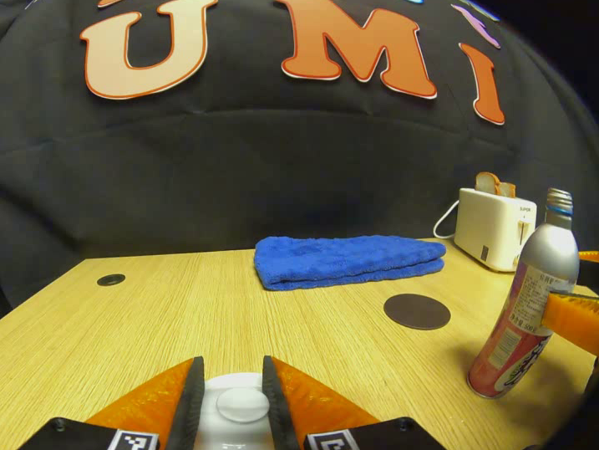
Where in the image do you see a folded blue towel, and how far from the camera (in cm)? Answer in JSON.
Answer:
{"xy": [347, 259], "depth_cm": 45.4}

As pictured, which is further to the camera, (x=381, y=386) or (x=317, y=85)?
(x=317, y=85)

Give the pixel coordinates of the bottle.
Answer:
(523, 309)

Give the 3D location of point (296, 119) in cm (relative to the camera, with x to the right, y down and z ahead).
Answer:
(0.5, -24.1, 50.3)

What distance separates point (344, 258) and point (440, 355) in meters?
0.262

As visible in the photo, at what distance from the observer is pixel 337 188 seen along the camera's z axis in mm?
574

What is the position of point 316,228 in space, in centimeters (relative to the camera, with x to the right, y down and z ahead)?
(3.8, 0.9, 60.0)

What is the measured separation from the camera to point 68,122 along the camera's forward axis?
370 millimetres

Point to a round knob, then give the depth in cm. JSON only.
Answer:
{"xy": [241, 404], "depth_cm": 10.1}

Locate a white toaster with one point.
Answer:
(495,227)

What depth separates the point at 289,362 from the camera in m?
0.236

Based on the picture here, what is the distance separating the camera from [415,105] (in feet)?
1.683

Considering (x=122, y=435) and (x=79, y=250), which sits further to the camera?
(x=79, y=250)

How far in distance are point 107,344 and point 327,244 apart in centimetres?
43.6

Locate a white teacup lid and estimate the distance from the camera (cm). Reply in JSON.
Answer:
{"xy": [239, 443], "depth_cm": 7.6}

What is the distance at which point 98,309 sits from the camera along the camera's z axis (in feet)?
0.968

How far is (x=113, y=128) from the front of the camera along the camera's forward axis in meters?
0.412

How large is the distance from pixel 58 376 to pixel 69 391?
34 mm

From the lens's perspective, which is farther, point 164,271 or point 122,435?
point 164,271

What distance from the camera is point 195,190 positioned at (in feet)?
1.691

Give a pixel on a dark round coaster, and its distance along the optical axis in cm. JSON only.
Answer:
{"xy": [417, 311], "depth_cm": 32.8}

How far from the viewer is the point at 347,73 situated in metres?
0.474

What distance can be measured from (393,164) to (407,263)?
24.6 centimetres
